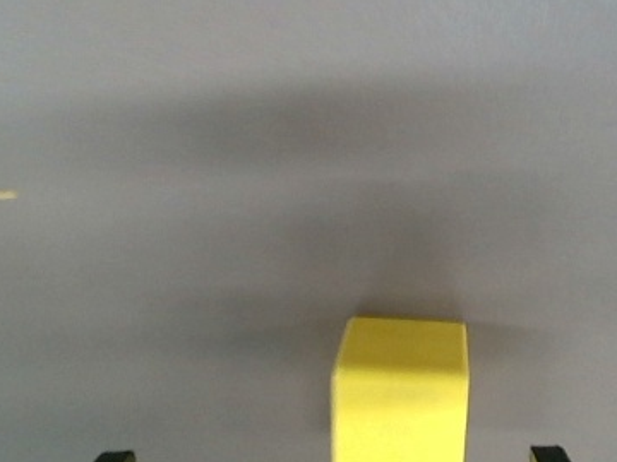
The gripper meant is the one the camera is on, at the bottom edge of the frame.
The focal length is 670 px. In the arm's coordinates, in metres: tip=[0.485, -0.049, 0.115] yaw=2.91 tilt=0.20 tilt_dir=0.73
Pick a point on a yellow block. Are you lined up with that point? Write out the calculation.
Yellow block: at (401, 368)
Going straight down, the gripper lands at: (382, 282)
Gap right in the picture ≈ 0.011 m
Gap up in the picture ≈ -0.016 m
Picture right, in the arm's axes = (cos(yaw), sin(yaw)) = (cos(2.91), sin(2.91)) = (-0.973, 0.230)
Picture up, in the arm's axes = (-sin(yaw), cos(yaw)) = (-0.230, -0.973)
Move = gap right · picture right + gap up · picture up = 0.011 · (-0.973, 0.230) + (-0.016) · (-0.230, -0.973) = (-0.007, 0.018) m
Goal = tip + move = (0.485, -0.049) + (-0.007, 0.018) = (0.478, -0.031) m
Length of the move = √((-0.007)² + 0.018²) = 0.019 m
Lined up (within 0.02 m)? 0.019 < 0.02, so yes
